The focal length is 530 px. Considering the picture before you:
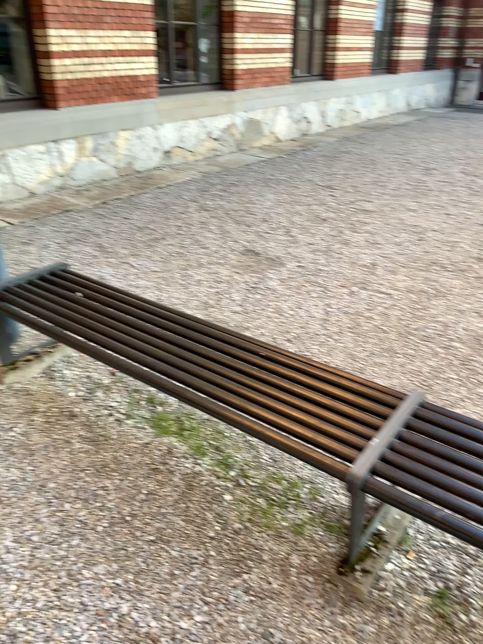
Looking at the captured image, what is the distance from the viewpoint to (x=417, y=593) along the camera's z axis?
1.71 m

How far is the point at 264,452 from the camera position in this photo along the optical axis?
233cm

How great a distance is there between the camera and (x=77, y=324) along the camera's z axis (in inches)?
92.6

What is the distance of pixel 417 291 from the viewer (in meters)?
3.87

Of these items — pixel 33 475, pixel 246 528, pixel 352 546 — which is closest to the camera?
pixel 352 546

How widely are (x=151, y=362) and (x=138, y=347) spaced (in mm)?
149

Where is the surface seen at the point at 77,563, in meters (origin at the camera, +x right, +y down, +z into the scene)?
(-0.55, 0.84, 1.80)

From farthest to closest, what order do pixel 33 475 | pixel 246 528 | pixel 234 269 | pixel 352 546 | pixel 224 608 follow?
pixel 234 269
pixel 33 475
pixel 246 528
pixel 352 546
pixel 224 608

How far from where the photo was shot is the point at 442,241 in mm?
4828

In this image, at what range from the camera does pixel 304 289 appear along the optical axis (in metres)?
3.90

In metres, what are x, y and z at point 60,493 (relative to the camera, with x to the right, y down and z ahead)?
(-0.71, 0.70, 2.10)

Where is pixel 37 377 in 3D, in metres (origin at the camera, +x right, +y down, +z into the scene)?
(-1.07, 0.33, 2.82)

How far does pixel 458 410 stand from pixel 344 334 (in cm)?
89

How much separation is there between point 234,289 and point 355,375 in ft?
4.78

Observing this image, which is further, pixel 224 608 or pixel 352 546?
pixel 352 546

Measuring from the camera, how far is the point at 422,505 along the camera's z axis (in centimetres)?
143

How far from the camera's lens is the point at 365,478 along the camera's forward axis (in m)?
1.54

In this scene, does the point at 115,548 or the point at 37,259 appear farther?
the point at 37,259

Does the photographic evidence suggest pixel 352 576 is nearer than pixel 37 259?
Yes

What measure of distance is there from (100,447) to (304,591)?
1.07 metres

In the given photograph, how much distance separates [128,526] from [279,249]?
3076mm

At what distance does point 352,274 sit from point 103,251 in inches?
82.1

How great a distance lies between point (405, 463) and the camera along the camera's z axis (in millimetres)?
1583
